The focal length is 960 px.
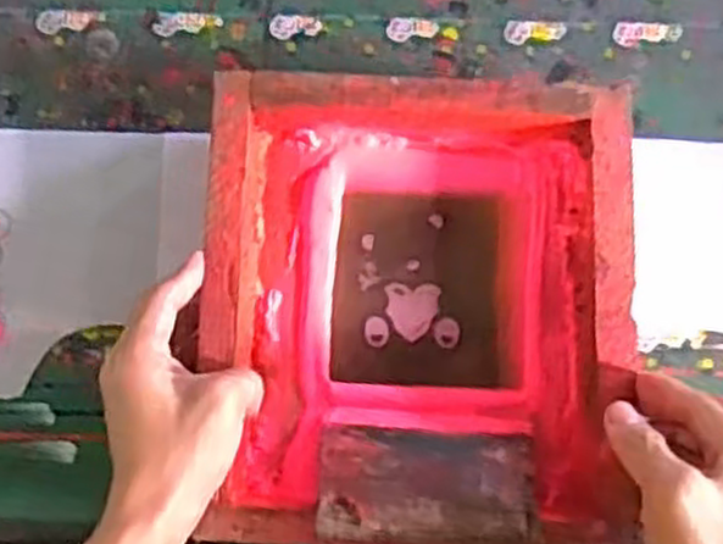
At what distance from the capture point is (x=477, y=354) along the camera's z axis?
56.7 cm

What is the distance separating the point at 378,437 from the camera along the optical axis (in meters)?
0.535

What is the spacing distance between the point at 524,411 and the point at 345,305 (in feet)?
0.398

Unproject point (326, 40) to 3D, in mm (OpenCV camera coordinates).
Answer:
(-23, -151, 628)

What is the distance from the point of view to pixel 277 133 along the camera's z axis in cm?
58.2

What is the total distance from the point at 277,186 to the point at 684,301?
0.844ft

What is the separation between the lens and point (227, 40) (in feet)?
2.054

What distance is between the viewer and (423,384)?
0.563 m

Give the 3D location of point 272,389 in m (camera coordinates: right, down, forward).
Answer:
(-0.052, 0.069, 0.562)

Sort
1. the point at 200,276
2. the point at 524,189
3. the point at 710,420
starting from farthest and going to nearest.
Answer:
the point at 524,189
the point at 200,276
the point at 710,420

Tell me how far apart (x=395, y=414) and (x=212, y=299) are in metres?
0.124

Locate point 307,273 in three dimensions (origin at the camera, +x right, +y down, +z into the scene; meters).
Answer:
(-0.032, 0.001, 0.572)

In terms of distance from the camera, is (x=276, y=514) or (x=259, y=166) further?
(x=259, y=166)

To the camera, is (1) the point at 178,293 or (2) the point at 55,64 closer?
(1) the point at 178,293

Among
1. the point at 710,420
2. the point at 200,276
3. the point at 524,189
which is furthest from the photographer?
the point at 524,189

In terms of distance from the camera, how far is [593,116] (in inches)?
21.60

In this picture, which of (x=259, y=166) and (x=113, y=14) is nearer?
(x=259, y=166)

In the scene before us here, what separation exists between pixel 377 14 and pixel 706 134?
0.226 metres

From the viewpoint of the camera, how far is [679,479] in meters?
0.427

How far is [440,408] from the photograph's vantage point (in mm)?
557

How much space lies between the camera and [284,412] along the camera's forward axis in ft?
1.835

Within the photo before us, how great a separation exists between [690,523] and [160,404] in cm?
25.2

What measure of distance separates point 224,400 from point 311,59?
0.257 metres
